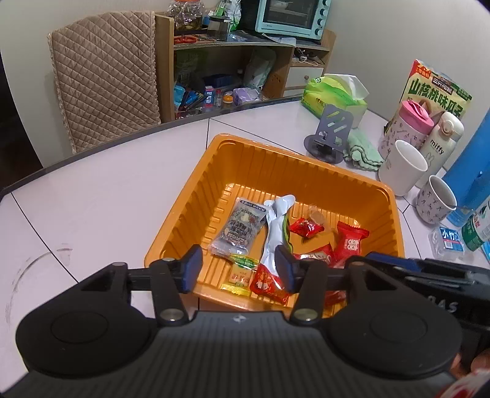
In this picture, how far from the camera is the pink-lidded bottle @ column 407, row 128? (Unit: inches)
15.1 inches
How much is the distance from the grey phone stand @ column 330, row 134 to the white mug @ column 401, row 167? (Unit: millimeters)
148 millimeters
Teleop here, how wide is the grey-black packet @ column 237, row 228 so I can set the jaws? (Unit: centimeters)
4.0 centimeters
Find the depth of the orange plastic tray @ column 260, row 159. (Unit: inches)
12.4 inches
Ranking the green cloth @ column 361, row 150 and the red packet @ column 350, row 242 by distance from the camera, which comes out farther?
the green cloth
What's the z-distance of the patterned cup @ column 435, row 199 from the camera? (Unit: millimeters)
309 millimeters
